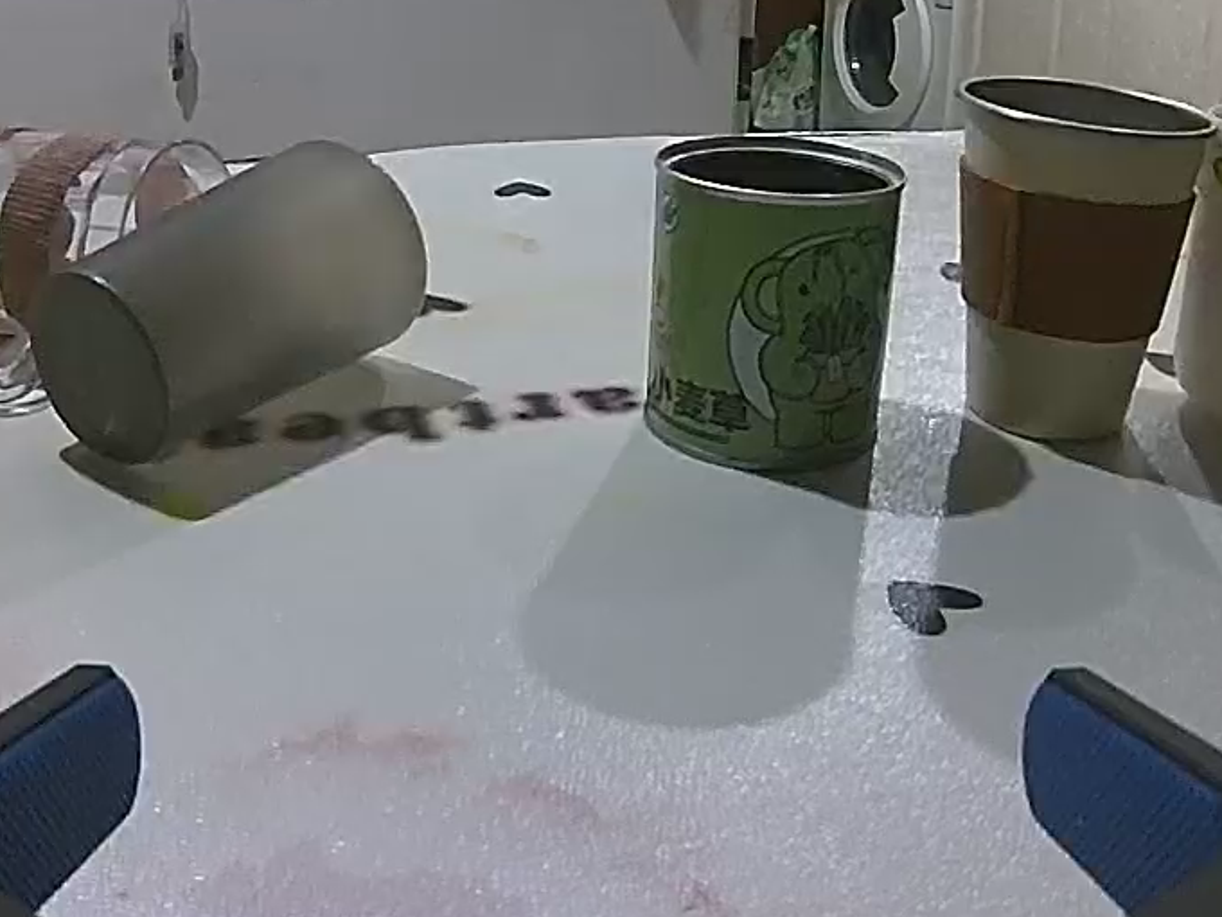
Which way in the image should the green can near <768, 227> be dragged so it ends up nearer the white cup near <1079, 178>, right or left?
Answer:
Right.
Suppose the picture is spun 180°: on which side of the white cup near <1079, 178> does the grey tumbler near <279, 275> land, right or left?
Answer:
Right.
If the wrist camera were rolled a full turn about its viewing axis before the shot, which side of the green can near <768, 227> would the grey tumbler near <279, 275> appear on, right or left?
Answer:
Left.
